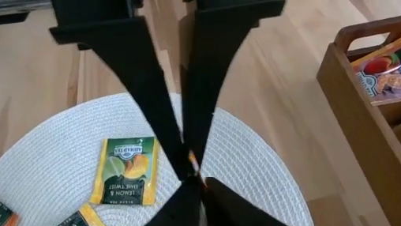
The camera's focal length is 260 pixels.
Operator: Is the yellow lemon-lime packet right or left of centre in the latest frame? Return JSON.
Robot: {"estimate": "left"}
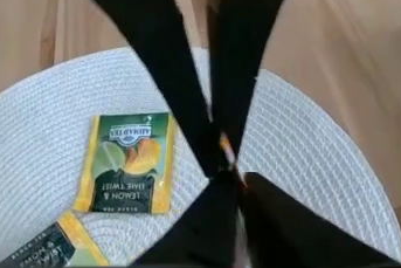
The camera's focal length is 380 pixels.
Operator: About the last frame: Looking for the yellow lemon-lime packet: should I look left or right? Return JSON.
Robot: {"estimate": "left"}
